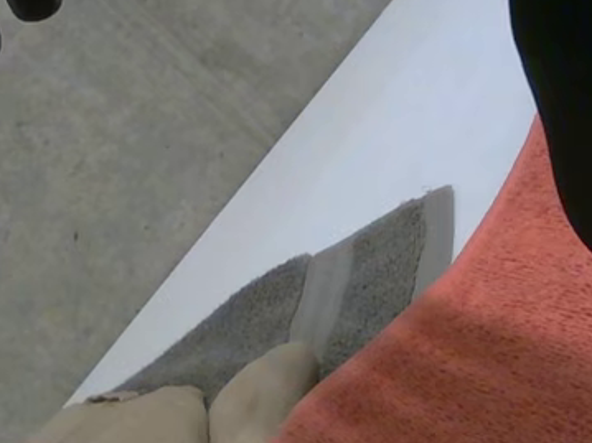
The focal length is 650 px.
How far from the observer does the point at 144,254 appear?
657mm

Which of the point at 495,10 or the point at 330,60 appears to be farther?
the point at 330,60

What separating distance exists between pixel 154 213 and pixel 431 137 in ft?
1.096

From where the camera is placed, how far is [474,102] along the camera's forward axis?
0.409 m

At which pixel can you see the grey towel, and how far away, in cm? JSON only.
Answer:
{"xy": [357, 298], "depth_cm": 34.2}

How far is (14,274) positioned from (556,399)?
1.740 feet

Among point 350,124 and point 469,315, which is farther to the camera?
point 350,124

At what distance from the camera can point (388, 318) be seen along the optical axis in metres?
0.311

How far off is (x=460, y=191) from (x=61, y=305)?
434 millimetres

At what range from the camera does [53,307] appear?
2.049ft

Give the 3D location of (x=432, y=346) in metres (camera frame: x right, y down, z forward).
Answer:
(0.052, 0.048, 0.257)

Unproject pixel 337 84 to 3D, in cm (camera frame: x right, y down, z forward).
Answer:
(4.1, -14.2, 67.4)

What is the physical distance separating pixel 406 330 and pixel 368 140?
0.819 feet

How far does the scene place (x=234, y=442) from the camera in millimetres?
274

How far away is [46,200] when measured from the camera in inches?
24.13

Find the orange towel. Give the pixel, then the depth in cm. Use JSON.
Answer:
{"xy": [553, 430], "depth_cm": 20.6}

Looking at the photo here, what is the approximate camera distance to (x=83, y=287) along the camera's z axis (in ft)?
2.083

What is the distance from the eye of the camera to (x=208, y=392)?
0.377 metres

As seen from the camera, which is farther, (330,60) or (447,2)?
(330,60)
